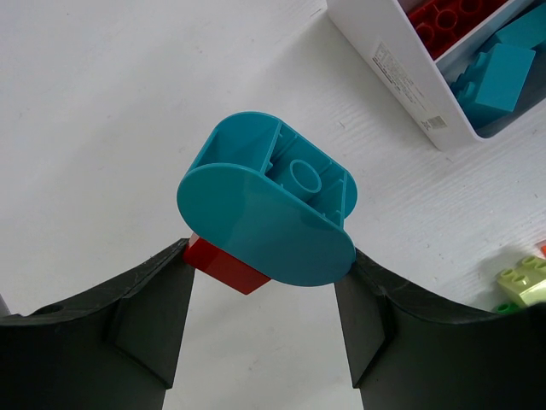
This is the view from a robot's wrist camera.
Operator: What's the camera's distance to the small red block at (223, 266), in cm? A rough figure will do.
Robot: ~13 cm.
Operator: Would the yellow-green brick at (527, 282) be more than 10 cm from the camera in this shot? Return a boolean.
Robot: True
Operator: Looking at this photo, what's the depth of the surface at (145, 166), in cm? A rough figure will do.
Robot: ~29 cm.
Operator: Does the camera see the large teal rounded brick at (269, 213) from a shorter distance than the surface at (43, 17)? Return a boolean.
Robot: True
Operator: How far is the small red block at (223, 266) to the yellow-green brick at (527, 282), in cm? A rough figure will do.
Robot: ~20 cm.
